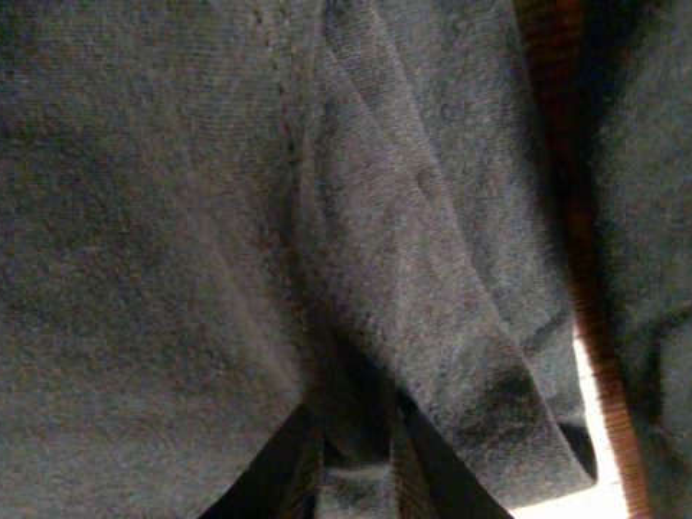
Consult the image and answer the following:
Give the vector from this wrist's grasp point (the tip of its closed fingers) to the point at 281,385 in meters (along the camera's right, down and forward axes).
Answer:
(-0.015, -0.009, 0.000)

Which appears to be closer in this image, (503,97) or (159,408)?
(503,97)

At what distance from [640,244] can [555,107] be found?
0.087 feet

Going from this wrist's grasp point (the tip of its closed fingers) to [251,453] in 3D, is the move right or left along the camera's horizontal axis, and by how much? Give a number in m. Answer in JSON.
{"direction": "left", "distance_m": 0.022}

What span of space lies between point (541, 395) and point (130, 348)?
0.083m

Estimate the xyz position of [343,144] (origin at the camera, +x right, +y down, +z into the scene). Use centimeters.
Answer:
(0.0, -1.9, 7.9)

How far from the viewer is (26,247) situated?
8.7 cm

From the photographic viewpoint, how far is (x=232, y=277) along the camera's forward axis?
8.8 cm

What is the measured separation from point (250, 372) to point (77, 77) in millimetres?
61

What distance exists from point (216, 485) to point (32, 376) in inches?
1.75

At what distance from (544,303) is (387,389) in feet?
0.113

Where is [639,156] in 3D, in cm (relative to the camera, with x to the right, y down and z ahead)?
(3.9, -1.4, 6.1)

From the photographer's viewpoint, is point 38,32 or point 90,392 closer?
point 38,32

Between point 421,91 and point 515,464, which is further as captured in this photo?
point 515,464

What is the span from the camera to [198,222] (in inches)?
3.35

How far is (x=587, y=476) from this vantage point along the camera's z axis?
0.099 metres

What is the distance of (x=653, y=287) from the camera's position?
6.9cm

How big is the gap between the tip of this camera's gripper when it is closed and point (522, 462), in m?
0.036

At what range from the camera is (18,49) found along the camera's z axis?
0.075 meters

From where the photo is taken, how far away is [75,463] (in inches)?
4.05

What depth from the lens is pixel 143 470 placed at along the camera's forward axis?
10.3cm

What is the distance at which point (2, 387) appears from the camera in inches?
3.79

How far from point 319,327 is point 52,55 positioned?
64 millimetres

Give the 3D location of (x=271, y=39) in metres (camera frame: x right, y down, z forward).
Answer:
(-0.012, -0.035, 0.074)
